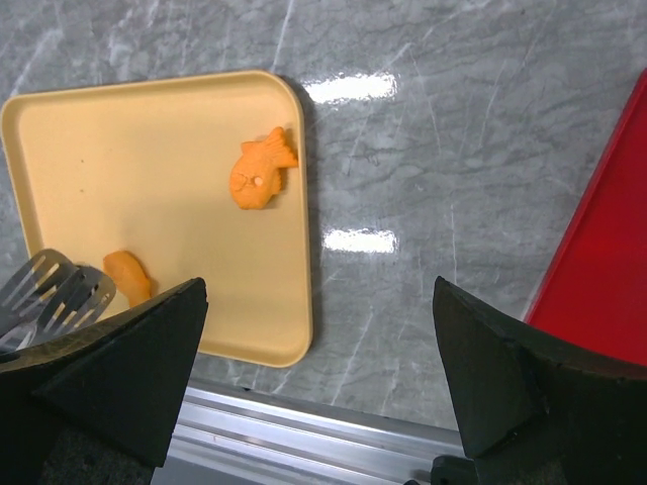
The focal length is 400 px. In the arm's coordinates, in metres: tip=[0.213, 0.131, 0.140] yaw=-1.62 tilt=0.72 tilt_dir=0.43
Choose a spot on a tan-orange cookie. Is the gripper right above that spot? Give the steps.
Tan-orange cookie: pixel (255, 179)
Going straight down, the gripper lands at: (398, 224)
Error right in the image: about -0.098 m
Error up in the image: about 0.028 m
Image right, in the arm's axes = (cos(yaw), sin(yaw)) = (cos(-1.62), sin(-1.62)) = (-0.049, -0.999)
Image up, in the arm's axes = (-sin(yaw), cos(yaw)) = (0.999, -0.049)
Move = error right * image right + error up * image up = -0.098 * (-0.049, -0.999) + 0.028 * (0.999, -0.049) = (0.033, 0.097) m
Goal = tip + move = (0.213, 0.131) + (0.033, 0.097) = (0.246, 0.228) m
Length of the move = sqrt(0.033^2 + 0.097^2) = 0.102 m
Lined up (within 0.02 m)? 0.102 >= 0.02, so no
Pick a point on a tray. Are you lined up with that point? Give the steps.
Tray: pixel (119, 167)
Going straight down, the gripper lands at: (398, 224)
Error right in the image: about -0.240 m
Error up in the image: about 0.032 m
Image right, in the arm's axes = (cos(yaw), sin(yaw)) = (cos(-1.62), sin(-1.62)) = (-0.049, -0.999)
Image up, in the arm's axes = (-sin(yaw), cos(yaw)) = (0.999, -0.049)
Move = error right * image right + error up * image up = -0.240 * (-0.049, -0.999) + 0.032 * (0.999, -0.049) = (0.044, 0.238) m
Goal = tip + move = (0.213, 0.131) + (0.044, 0.238) = (0.257, 0.369) m
Length of the move = sqrt(0.044^2 + 0.238^2) = 0.242 m
Lined up (within 0.02 m)? 0.242 >= 0.02, so no
